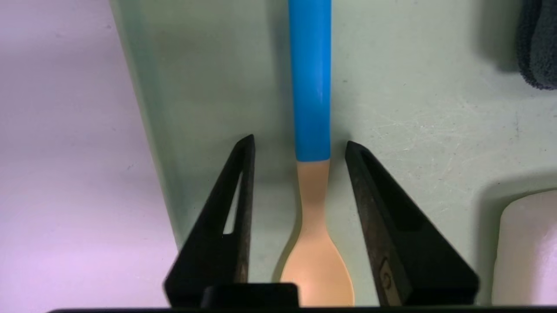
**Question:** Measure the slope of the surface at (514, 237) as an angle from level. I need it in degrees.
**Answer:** 88

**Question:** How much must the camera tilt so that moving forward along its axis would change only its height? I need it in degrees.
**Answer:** 22

